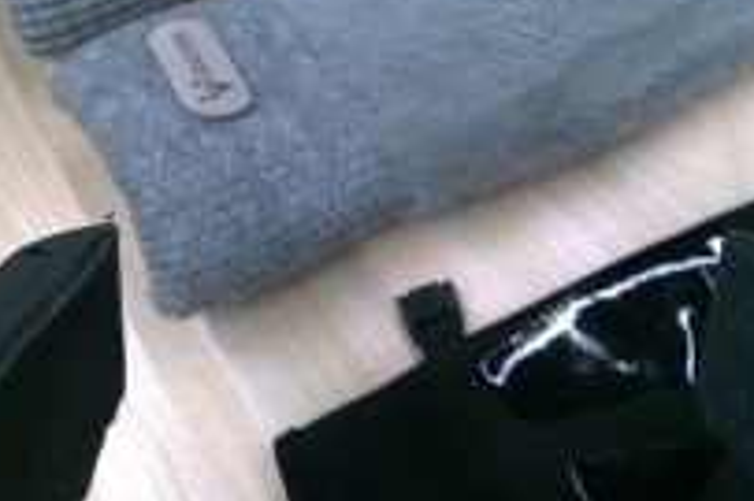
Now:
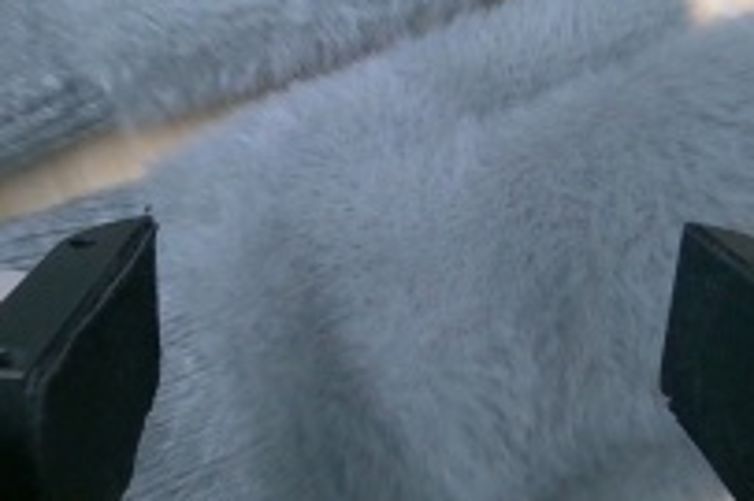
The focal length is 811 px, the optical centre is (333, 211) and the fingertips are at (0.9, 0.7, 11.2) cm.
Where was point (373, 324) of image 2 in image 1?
out of view
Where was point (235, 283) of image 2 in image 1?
[331, 0]
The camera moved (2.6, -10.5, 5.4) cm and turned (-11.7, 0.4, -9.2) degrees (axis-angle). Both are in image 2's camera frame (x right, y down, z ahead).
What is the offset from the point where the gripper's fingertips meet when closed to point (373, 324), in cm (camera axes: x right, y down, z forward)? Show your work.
Match in image 1: out of view, so can't triangulate
Estimated depth ≈ 12.9 cm
Right of the camera = (x − centre x) × depth / focal length = (373 − 333) × 12.9 / 811 = 0.6 cm
Down from the camera = (y − centre y) × depth / focal length = (324 − 211) × 12.9 / 811 = 1.8 cm
From the fingertips = (right, down, depth) − fingertips = (0.6, 1.8, 12.9) − (0.9, 0.7, 11.2) = (-0.3, 1.1, 1.7) cm
Between the fingers? maybe
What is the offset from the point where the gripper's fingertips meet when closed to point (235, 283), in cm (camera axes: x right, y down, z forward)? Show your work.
Match in image 1: (331, 0)
Lens distortion: small
Corrected for the turn = (331, 0) rotated by (11.7, -0.4, 9.2) degrees = (375, -187)
Disparity in y = -187 − 283 = -470 px
Pixels from centre = -187 − 211 = -398 px
Depth = (focal length × move down − pixels from centre × move ahead) / disparity = (811 × (-10.5) − (-398) × 5.4) / (-470) = (-8515.5 − (-2149.2)) / (-470) = -6366.3 / (-470) = 13.5 cm
Right of the camera = (x − centre x) × depth / focal length = (235 − 333) × 13.5 / 811 = -1.6 cm
Down from the camera = (y − centre y) × depth / focal length = (283 − 211) × 13.5 / 811 = 1.2 cm
From the fingertips = (right, down, depth) − fingertips = (-1.6, 1.2, 13.5) − (0.9, 0.7, 11.2) = (-2.5, 0.5, 2.3) cm
Between the fingers? no
